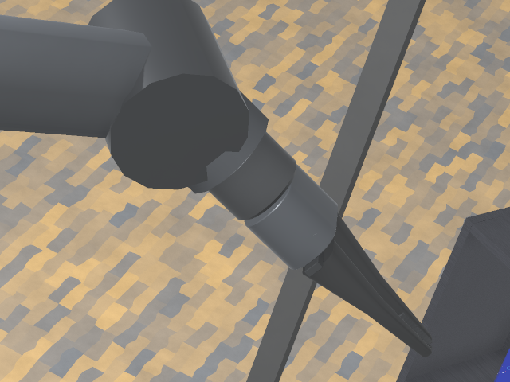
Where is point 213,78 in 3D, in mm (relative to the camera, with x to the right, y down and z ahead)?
(-28, -77, 1354)

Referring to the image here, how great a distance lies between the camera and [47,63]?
1.305m

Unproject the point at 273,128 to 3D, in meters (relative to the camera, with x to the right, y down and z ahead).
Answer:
(0.037, -0.123, 3.920)

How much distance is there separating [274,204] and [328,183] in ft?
3.325

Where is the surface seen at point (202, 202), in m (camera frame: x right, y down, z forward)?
(-0.097, 0.021, 3.644)

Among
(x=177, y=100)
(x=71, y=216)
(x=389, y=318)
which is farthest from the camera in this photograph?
(x=71, y=216)

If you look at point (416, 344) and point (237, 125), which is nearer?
point (237, 125)

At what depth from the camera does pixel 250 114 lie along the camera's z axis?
141.0 cm

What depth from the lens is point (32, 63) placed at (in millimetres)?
1297

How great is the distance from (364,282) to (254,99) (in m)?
2.538

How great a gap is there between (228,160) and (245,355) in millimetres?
1944

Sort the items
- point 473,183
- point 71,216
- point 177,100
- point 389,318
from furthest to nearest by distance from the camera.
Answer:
point 473,183
point 71,216
point 389,318
point 177,100

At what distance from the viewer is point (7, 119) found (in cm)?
130.6

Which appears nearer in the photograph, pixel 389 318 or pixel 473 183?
pixel 389 318

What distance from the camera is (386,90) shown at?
7.716 feet

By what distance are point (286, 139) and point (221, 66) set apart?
2.521 metres

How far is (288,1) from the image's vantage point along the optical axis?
436.1 centimetres

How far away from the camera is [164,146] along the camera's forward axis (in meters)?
1.379

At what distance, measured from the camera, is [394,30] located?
2306 millimetres

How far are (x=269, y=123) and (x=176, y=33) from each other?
254.6 cm

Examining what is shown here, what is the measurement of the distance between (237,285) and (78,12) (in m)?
0.864

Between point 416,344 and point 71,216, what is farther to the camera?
point 71,216

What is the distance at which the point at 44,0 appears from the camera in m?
4.068
